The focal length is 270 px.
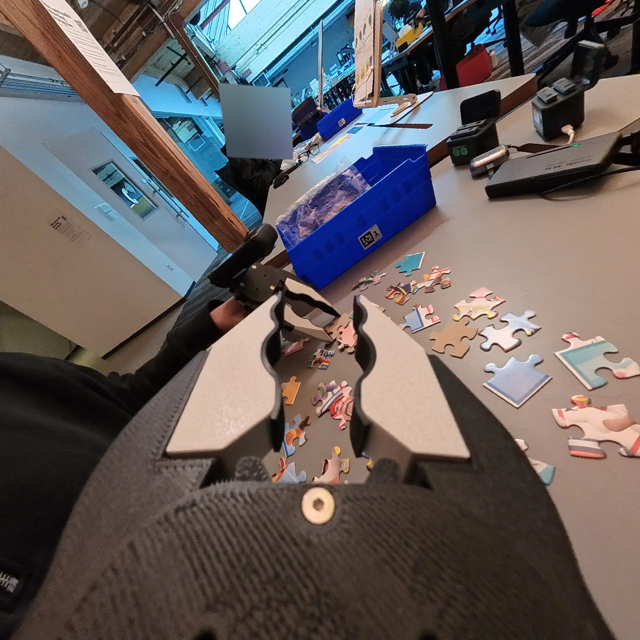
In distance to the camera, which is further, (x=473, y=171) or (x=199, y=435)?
(x=473, y=171)

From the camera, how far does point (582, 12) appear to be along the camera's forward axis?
1721 millimetres

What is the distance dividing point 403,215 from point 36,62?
20.667ft

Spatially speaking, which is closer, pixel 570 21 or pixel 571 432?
pixel 571 432

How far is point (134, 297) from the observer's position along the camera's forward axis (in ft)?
13.02

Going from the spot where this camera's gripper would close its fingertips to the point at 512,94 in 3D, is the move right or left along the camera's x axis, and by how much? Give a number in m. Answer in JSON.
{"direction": "right", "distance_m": 0.403}

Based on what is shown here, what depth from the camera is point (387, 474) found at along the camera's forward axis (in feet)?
0.19

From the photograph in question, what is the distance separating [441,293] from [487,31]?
5801 mm

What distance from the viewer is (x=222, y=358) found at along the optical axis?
3.54 inches

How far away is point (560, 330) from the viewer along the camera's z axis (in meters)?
0.23

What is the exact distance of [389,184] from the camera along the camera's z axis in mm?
438

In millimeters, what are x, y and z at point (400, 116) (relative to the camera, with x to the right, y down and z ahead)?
(290, -732, 964)

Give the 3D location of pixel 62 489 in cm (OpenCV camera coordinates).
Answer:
(-23.8, 15.6, 24.8)

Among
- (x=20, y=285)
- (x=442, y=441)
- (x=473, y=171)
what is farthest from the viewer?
(x=20, y=285)

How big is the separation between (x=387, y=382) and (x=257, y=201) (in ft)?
7.55

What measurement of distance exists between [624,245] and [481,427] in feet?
1.05

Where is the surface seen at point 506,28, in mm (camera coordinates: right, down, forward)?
(1519, -2372, 2187)

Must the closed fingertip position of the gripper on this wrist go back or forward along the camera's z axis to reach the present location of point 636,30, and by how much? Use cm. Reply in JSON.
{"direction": "forward", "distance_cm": 131.4}

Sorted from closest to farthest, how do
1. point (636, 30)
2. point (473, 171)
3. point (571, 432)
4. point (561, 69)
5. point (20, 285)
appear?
point (571, 432), point (473, 171), point (636, 30), point (561, 69), point (20, 285)

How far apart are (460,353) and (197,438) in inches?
10.63

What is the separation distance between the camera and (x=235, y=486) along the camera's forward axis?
0.05m

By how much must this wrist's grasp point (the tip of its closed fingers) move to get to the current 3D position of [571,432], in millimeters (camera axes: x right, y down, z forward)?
(177, 93, 36)

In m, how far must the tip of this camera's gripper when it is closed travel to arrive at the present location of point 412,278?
0.28

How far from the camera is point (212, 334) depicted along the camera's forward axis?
42.2 cm

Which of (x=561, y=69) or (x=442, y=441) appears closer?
(x=442, y=441)

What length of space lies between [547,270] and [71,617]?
1.235ft

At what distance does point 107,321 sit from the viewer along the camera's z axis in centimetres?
410.6
